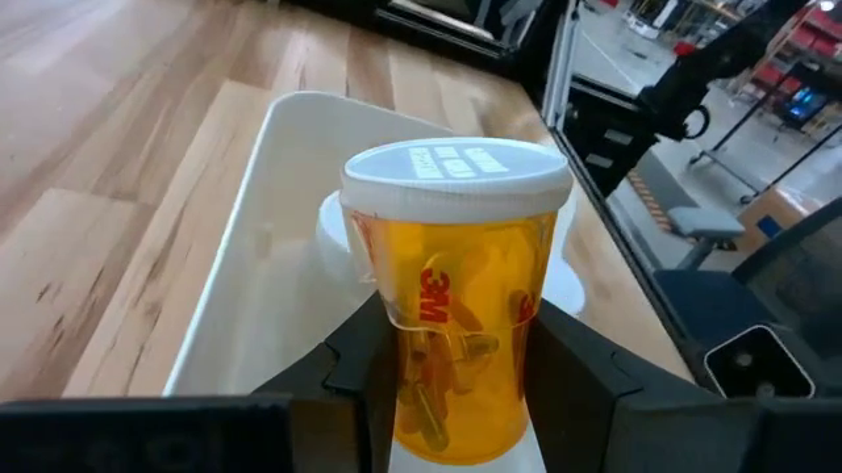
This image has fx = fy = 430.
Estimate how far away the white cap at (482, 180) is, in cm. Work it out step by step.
Actual span ~ 4.1 cm
Edges: (342, 180), (571, 180)
Apparent span = 571 - 342 = 229 px
Distance = focal length * actual span / apparent span = 430 * 4.1 / 229 = 7.7 cm
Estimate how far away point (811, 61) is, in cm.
316.6
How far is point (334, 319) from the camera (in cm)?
19.5
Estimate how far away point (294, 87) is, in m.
0.337
